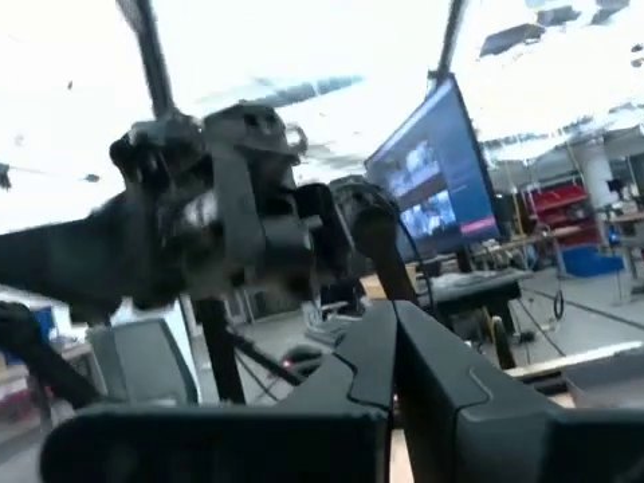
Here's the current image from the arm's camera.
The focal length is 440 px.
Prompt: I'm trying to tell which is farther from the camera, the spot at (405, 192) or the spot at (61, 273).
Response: The spot at (405, 192).

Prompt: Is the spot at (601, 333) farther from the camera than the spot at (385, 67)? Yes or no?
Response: No.

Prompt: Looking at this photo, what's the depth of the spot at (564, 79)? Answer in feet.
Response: 14.5 feet.

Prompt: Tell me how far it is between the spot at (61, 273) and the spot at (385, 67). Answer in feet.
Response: 13.2 feet.

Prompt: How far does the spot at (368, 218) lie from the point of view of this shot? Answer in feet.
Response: 2.0 feet.

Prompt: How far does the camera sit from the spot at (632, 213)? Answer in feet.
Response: 14.3 feet.

